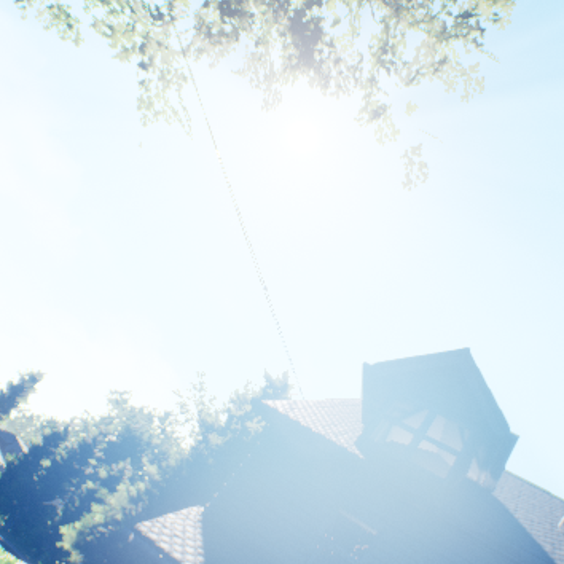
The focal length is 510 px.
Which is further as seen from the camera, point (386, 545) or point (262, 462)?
point (262, 462)

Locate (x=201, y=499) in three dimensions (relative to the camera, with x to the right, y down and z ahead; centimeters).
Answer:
(-612, 1704, 3785)

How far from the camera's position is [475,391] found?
10.4 metres

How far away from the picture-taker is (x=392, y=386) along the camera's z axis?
11.6m

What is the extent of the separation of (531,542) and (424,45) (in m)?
10.2

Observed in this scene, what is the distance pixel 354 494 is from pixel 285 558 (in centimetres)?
174

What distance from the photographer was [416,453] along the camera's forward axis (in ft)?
51.4

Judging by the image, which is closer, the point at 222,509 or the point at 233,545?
the point at 233,545

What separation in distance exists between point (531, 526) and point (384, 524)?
3.30 metres

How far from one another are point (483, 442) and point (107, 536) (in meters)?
34.3

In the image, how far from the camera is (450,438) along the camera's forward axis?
12.3 meters

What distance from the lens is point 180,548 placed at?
795 centimetres

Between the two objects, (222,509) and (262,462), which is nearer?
(222,509)

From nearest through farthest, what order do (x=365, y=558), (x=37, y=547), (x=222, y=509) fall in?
1. (x=365, y=558)
2. (x=222, y=509)
3. (x=37, y=547)

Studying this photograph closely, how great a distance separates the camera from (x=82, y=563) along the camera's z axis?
3710 centimetres

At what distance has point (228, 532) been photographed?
8.99 m

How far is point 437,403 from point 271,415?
12.1 feet

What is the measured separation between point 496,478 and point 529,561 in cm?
287

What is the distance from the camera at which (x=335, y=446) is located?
966cm

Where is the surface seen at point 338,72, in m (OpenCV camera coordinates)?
(1.41, -4.79, 12.79)

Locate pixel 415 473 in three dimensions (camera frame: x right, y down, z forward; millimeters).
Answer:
(2703, 3921, 9666)

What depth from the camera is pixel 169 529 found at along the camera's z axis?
330 inches

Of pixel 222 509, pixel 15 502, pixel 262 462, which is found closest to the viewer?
pixel 222 509
